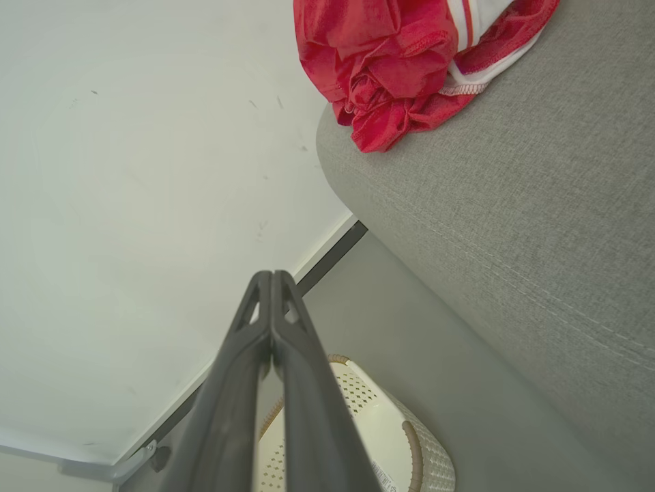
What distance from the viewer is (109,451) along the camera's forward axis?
2.897 ft

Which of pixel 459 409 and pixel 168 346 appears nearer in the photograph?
pixel 459 409

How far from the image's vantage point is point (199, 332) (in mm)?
780

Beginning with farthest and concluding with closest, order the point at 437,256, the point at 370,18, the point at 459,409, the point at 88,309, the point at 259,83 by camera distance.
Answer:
the point at 88,309, the point at 259,83, the point at 459,409, the point at 437,256, the point at 370,18

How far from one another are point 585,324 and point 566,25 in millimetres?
187

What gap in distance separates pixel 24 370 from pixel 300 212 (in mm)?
764

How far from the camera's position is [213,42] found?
52.4 centimetres

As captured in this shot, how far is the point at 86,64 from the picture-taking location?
476 millimetres

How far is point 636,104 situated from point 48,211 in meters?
0.759

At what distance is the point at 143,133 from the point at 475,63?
1.688 feet

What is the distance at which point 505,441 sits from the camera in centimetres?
42.6

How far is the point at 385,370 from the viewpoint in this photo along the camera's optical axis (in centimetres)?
59.1

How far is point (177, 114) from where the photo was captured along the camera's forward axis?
0.551 m

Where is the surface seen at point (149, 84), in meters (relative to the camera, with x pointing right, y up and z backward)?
(-0.287, 0.262, -0.518)

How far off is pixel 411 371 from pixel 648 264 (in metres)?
0.447

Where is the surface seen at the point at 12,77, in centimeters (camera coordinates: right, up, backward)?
(-47.6, 26.0, -44.7)

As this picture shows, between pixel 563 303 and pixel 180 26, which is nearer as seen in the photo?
pixel 563 303

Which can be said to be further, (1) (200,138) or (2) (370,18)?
(1) (200,138)

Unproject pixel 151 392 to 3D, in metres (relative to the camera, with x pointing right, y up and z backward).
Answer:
(-0.481, -0.402, -0.827)

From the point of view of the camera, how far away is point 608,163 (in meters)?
0.181

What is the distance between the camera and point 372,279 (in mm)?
714

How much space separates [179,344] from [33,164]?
493 mm

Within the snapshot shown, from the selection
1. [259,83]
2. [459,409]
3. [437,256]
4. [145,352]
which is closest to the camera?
[437,256]
